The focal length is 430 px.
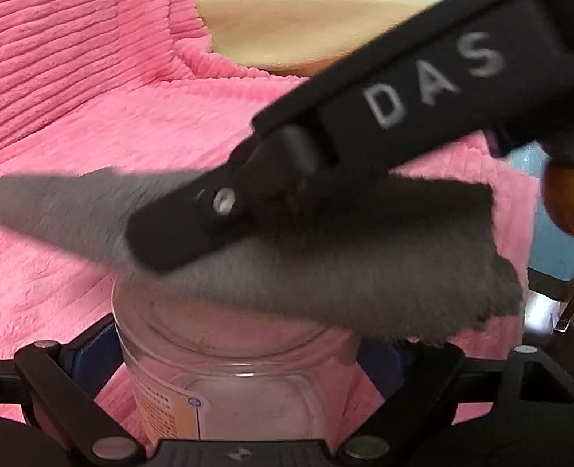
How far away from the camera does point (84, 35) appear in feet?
1.597

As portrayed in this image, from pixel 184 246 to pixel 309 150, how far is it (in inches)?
1.77

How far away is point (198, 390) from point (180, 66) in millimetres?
572

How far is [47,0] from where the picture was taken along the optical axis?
0.423 m

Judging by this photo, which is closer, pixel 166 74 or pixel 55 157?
pixel 55 157

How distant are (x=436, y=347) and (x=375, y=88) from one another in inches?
2.53

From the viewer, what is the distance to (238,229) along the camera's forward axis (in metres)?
0.099

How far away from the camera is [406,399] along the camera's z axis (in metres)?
0.078

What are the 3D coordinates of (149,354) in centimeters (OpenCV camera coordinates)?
(-3.3, 3.0, 10.0)

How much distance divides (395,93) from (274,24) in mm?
560

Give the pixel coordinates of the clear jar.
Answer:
[230,382]

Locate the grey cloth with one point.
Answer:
(299, 261)

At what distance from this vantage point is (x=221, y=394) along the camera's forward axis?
10.2cm

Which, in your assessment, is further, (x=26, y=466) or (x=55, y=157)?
(x=55, y=157)

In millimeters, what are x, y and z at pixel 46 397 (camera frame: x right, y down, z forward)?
(-45, 32, 70)

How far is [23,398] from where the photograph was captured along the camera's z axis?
0.263 feet

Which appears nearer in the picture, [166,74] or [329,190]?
[329,190]

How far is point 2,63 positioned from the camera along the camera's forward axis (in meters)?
0.399

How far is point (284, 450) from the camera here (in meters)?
0.064
